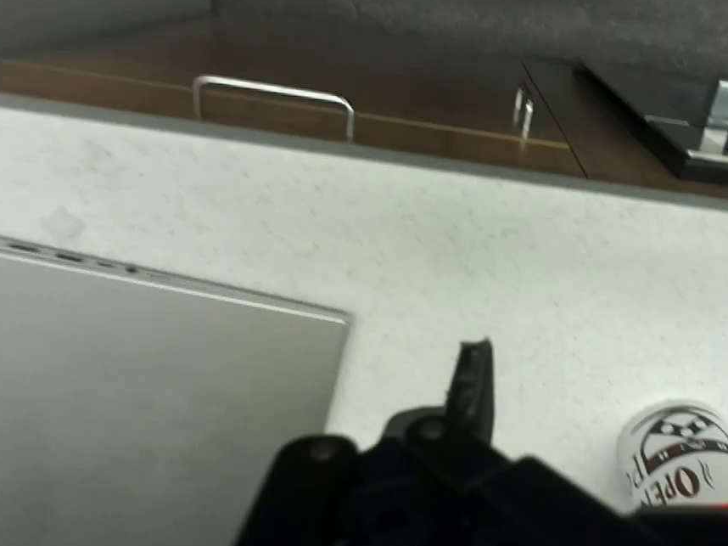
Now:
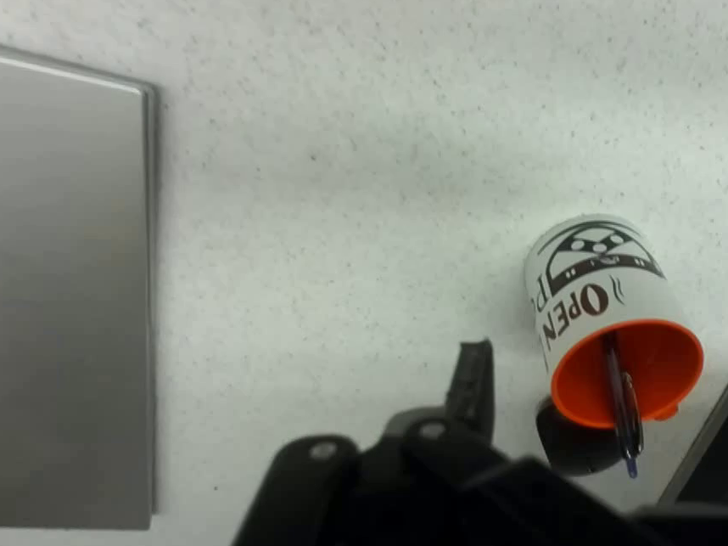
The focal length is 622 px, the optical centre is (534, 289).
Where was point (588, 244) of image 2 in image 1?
[676, 429]
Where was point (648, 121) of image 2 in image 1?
[724, 328]
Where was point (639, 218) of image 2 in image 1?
[717, 402]
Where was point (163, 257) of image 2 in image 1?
hidden
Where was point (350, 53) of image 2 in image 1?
[494, 286]
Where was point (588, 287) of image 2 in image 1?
[680, 470]
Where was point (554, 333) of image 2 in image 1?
hidden
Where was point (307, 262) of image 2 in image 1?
hidden
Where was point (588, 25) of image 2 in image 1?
[676, 262]
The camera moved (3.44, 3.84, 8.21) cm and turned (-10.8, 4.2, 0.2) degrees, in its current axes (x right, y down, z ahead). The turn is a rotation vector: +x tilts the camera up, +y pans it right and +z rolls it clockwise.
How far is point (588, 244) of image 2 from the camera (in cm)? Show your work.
Same point in image 1: (676, 429)
Lens distortion: small
Without the rotation = (676, 429) rotated by (10.8, -4.2, -0.2) degrees = (626, 308)
Parallax in y = 308 - 244 = 64 px
Pixels from centre = 308 - 289 = 19 px
Depth = (focal length * move down - pixels from centre * move ahead) / parallax = (622 * 3.84 - 19 * 8.21) / 64 = (2388.48 - 155.99) / 64 = 2232.49 / 64 = 34.9 cm
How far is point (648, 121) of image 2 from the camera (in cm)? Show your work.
Same point in image 1: (724, 328)
Lens distortion: small
Without the rotation = (724, 328) rotated by (10.8, -4.2, -0.2) degrees = (676, 210)
Parallax in y = 210 - 121 = 89 px
Pixels from centre = 210 - 289 = -79 px
Depth = (focal length * move down - pixels from centre * move ahead) / parallax = (622 * 3.84 - (-79) * 8.21) / 89 = (2388.48 - (-648.59)) / 89 = 3037.07 / 89 = 34.1 cm
